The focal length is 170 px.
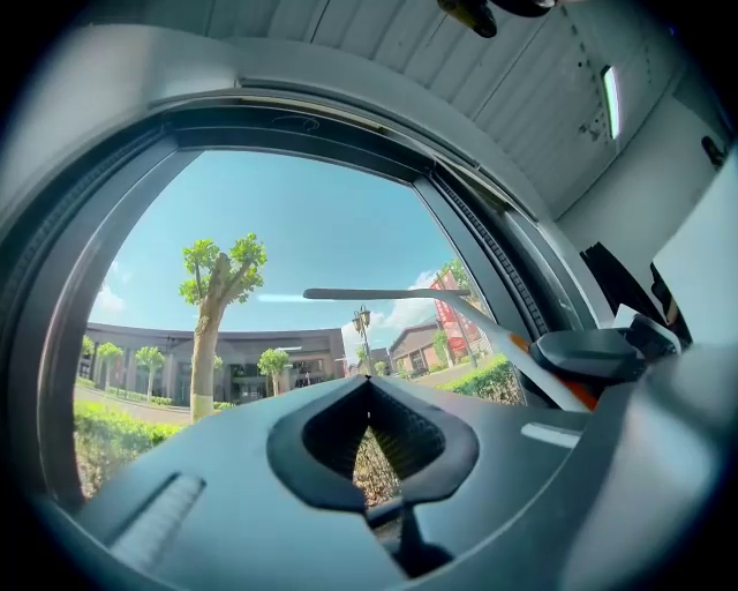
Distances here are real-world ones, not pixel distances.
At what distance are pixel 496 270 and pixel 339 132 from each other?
0.485 m

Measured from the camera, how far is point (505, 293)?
28.7 cm

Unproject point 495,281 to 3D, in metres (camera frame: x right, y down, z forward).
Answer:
(0.255, -0.021, 0.307)

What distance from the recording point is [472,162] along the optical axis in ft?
3.498

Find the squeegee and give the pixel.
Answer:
(404, 297)

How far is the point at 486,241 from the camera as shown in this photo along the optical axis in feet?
1.075

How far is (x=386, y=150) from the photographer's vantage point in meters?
0.398

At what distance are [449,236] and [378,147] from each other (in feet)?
0.999

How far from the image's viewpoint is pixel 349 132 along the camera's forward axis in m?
0.347

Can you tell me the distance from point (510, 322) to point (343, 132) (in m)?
0.569

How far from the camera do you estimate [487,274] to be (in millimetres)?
323

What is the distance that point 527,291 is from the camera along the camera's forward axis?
0.832 ft

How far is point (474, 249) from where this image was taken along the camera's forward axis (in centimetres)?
34.9

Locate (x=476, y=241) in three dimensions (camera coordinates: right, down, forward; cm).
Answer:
(24.1, -11.2, 34.6)

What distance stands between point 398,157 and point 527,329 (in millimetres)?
519
